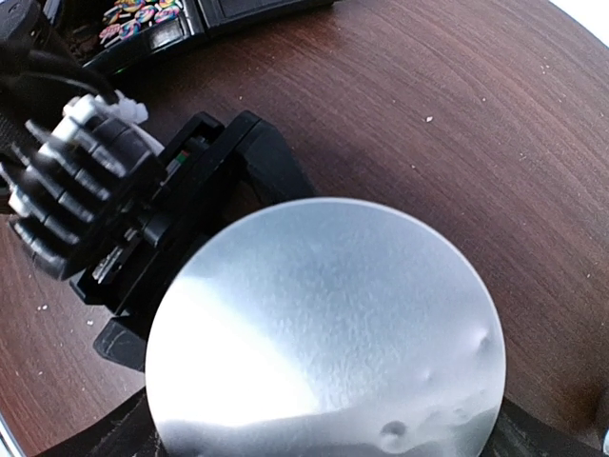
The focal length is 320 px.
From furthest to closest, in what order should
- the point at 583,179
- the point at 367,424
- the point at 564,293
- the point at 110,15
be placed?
1. the point at 110,15
2. the point at 583,179
3. the point at 564,293
4. the point at 367,424

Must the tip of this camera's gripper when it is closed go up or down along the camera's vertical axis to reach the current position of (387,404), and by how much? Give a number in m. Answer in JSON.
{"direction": "up", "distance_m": 0.017}

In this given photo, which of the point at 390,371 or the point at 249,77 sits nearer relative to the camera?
the point at 390,371

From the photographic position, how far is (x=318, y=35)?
0.23 metres

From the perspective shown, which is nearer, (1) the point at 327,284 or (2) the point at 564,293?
(1) the point at 327,284

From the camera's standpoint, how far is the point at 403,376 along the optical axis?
0.06 metres

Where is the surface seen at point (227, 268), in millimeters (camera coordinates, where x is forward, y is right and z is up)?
(67, -17, -9)

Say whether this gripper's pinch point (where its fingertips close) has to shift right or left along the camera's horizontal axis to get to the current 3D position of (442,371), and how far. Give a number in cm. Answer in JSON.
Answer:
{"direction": "right", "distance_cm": 2.7}

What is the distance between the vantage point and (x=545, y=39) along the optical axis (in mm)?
223

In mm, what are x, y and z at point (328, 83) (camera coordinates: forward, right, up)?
(212, 14, 101)

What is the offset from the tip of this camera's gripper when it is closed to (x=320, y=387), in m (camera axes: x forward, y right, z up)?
(-0.031, 0.001, 0.022)

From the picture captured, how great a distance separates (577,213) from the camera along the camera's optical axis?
6.96 inches

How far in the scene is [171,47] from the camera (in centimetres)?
19.4

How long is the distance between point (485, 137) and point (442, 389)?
19.0 centimetres

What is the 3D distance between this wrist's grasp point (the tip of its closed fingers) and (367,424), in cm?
3.7

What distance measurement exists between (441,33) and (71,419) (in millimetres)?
415

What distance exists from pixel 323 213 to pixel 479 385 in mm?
54

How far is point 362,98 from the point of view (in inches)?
8.15

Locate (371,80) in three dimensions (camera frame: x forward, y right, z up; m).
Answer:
(0.211, 0.044, 0.104)

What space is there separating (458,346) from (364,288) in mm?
25

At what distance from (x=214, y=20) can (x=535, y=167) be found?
0.816 ft

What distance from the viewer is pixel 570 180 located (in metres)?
0.18

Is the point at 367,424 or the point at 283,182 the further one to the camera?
the point at 283,182

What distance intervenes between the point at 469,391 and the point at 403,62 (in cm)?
22.6

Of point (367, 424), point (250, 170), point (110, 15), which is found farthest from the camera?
point (110, 15)

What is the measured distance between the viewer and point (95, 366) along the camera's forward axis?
0.17m

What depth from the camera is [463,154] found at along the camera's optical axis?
7.57 inches
